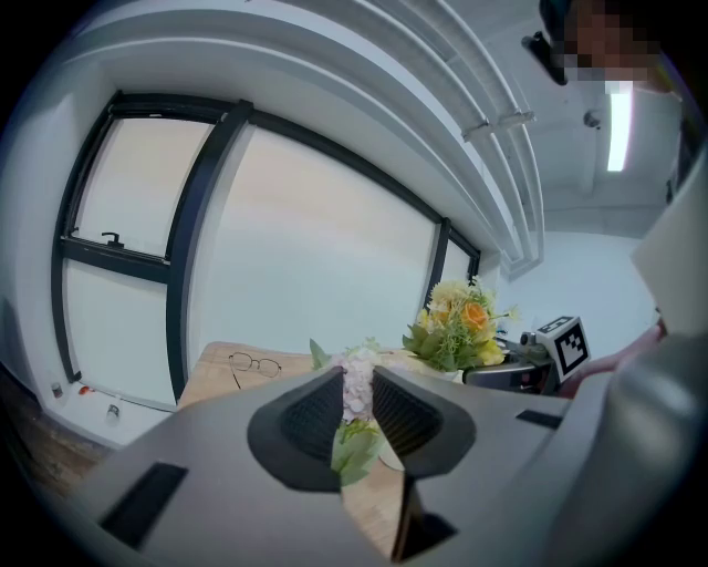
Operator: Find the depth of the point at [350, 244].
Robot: Approximately 962 millimeters.
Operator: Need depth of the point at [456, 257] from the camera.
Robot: Close to 1557 millimeters.
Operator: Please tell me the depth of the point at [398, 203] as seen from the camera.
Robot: It's about 1104 millimeters away.
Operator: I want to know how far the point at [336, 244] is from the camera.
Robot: It's 920 millimeters away.
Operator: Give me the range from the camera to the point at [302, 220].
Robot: Roughly 804 millimeters.
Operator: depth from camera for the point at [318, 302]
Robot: Estimated at 912 millimeters.
